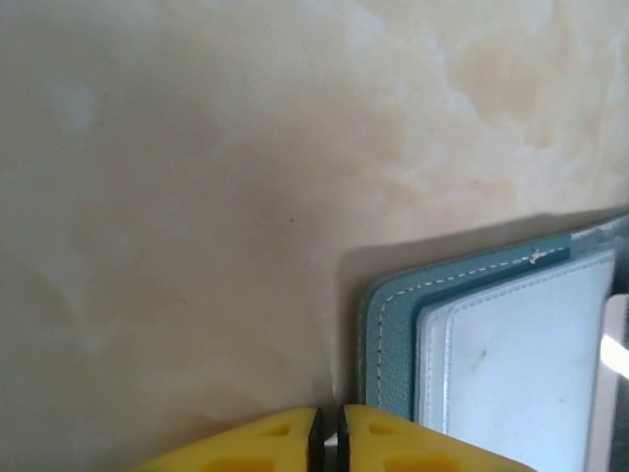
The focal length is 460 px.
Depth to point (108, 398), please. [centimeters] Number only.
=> 7.0
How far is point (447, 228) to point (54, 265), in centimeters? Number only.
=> 7.1
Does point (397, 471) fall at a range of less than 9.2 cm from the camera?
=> Yes
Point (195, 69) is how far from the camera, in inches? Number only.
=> 2.6
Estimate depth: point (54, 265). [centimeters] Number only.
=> 6.3
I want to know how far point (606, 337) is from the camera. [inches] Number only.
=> 4.7
